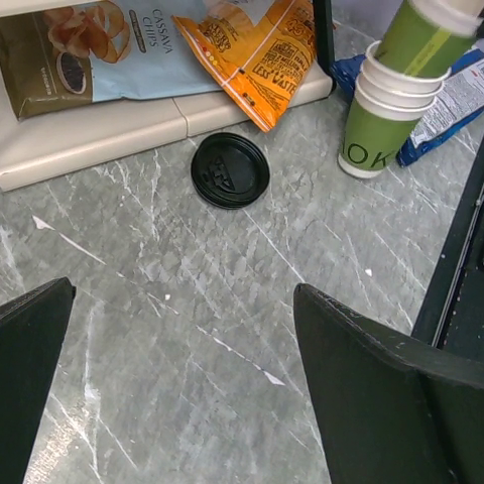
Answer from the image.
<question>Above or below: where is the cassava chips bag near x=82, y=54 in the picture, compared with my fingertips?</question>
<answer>Above.</answer>
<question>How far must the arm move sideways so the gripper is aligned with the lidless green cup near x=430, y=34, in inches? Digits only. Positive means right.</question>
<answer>8.4</answer>
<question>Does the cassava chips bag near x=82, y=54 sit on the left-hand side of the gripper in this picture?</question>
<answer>Yes.</answer>
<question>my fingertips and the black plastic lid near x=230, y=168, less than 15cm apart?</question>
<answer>No.</answer>
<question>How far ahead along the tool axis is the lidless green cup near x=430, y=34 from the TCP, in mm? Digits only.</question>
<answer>294</answer>
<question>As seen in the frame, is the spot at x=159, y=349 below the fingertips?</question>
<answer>Yes.</answer>
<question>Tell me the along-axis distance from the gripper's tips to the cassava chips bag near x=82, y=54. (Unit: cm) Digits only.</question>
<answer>37.9</answer>
